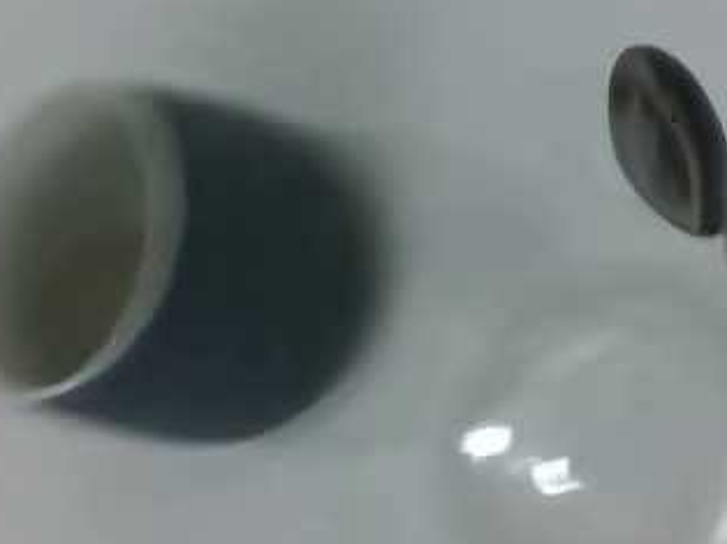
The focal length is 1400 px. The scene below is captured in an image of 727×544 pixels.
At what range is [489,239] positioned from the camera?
37.6 centimetres

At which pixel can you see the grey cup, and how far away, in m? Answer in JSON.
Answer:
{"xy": [156, 269], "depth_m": 0.321}

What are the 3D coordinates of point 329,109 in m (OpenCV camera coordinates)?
(-0.010, -0.048, 0.414)

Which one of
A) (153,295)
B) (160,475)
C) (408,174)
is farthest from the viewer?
(160,475)

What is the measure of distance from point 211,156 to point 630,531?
0.442 ft

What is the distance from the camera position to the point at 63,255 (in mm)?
372

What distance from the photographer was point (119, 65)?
471 mm

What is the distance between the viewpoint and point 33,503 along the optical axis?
0.462 m

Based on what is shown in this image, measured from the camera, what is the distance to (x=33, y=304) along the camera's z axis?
36.7 centimetres

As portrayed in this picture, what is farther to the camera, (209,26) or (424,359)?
(209,26)

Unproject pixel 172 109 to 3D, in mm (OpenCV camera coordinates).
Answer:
(-45, -38, 332)

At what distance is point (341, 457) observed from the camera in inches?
15.50

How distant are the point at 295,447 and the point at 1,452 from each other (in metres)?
0.125

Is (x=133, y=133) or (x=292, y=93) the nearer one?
(x=133, y=133)

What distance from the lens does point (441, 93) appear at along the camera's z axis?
0.391 m

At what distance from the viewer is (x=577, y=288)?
35.8cm

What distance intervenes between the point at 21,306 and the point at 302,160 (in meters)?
0.082

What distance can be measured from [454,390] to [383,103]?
0.087 m
